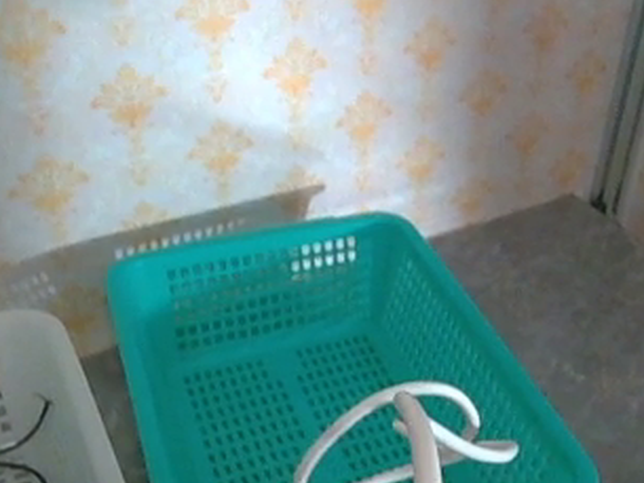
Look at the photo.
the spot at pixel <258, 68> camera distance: 715 millimetres
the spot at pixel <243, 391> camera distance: 715 millimetres
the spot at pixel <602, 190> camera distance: 1003 millimetres
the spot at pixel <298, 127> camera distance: 765 millimetres
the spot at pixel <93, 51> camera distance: 646 millimetres
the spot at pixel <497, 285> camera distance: 844 millimetres
